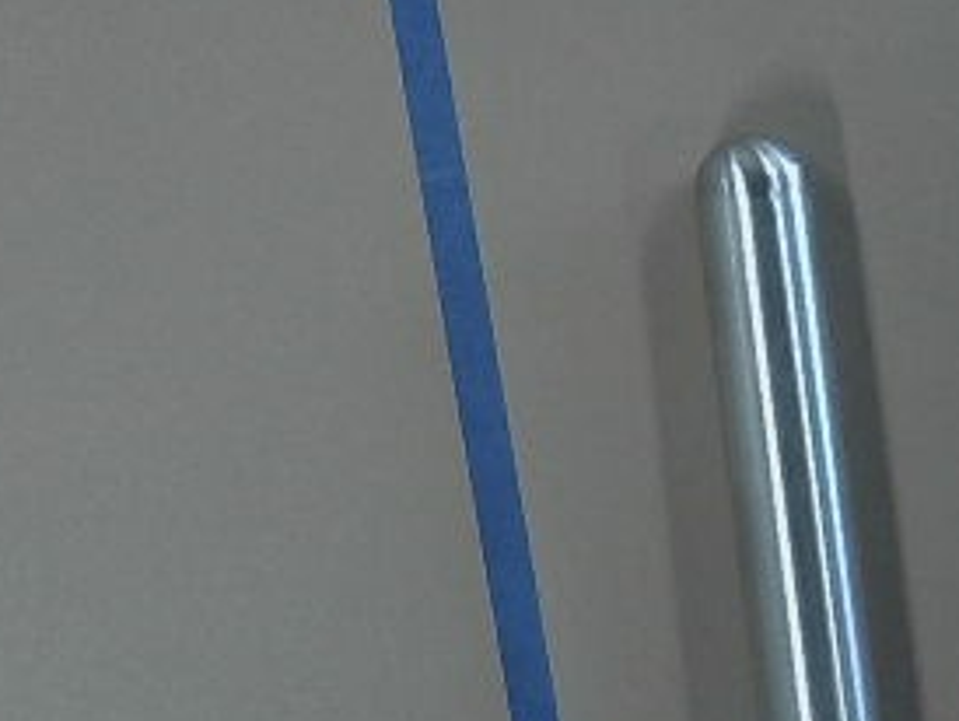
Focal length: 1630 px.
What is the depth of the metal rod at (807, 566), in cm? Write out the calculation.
True size ≈ 2.2 cm
Endpoints: (746, 574), (854, 560)
Apparent size = √((854 − 746)² + (574 − 560)²) = 109 px
Depth = focal length × true size ÷ apparent size = 1630 × 2.2 ÷ 109 = 32.9 cm
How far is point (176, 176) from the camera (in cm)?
33.7
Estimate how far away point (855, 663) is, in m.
0.338
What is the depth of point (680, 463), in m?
0.347
